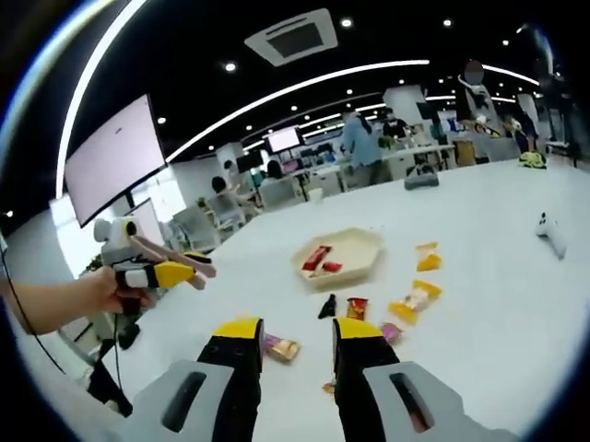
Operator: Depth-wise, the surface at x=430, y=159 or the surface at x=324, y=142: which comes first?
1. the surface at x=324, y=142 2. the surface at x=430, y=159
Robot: 2.
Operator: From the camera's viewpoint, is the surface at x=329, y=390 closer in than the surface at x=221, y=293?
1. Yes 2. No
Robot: 1.
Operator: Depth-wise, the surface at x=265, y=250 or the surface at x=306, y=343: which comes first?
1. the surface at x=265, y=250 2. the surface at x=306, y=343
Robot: 2.
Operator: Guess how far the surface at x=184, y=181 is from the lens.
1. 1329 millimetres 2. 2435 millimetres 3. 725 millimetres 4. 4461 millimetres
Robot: 4.
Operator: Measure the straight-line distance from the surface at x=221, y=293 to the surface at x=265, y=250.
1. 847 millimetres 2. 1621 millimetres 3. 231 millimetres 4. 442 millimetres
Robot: 3.
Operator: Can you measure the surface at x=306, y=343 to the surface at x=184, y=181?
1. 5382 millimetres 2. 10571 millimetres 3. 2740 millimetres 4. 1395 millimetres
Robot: 1.
